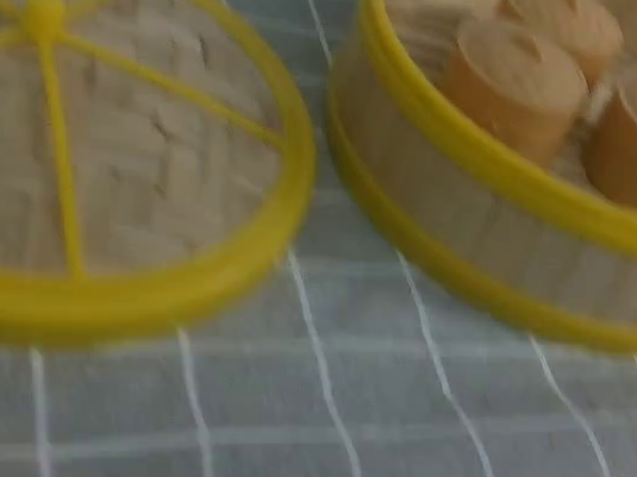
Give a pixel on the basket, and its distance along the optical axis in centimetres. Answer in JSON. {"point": [559, 271], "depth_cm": 41.6}
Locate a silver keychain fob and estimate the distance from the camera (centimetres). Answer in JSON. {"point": null, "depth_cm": null}
